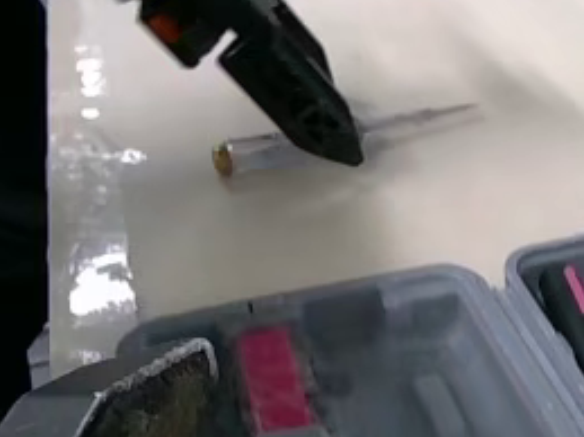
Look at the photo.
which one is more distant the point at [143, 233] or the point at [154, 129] The point at [154, 129]
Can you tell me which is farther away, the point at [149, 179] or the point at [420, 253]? The point at [149, 179]
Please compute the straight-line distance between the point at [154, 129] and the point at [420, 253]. 6.5 inches
